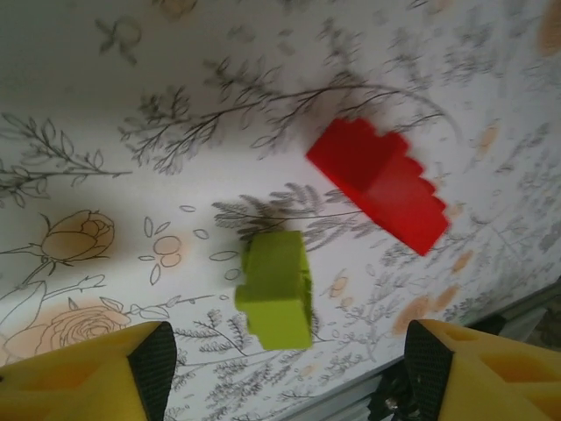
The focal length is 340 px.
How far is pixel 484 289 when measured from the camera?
0.319m

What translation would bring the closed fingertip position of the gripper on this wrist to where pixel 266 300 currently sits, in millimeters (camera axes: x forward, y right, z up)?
(15, -7, 6)

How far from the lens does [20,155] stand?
0.081 metres

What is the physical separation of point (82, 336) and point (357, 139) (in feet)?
0.375

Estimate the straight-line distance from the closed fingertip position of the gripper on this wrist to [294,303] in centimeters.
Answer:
1.5

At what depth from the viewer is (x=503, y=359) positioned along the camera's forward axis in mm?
69

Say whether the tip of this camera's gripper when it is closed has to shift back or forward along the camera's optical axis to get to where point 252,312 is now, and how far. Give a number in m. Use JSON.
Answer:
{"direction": "forward", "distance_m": 0.019}

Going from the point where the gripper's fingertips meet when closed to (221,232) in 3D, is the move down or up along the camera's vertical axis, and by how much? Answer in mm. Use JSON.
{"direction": "up", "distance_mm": 26}

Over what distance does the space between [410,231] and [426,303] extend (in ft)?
0.510

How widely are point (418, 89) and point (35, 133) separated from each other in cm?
13.4

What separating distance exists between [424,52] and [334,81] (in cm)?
4.4

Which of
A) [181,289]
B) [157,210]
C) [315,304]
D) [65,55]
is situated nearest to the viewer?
[65,55]

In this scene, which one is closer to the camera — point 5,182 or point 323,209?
point 5,182

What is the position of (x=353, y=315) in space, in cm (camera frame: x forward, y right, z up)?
(20.8, 4.3, -6.4)

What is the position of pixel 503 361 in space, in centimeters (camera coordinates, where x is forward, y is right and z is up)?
(6.9, 4.5, -3.1)

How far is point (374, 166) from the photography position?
0.106m

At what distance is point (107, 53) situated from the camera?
0.080 meters

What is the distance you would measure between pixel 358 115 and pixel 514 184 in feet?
0.566

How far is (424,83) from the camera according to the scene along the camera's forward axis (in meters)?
0.141

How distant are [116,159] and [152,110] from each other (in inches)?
0.65

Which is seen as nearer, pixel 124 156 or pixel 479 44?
pixel 124 156

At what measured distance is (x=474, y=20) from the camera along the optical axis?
13.9 centimetres

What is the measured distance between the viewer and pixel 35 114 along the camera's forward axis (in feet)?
0.258

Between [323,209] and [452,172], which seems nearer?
[323,209]

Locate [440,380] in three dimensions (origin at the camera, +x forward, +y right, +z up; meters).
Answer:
(0.074, 0.034, -0.037)

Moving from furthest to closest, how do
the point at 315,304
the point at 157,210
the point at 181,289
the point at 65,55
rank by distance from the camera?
the point at 315,304 → the point at 181,289 → the point at 157,210 → the point at 65,55

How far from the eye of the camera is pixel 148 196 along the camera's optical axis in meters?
0.103
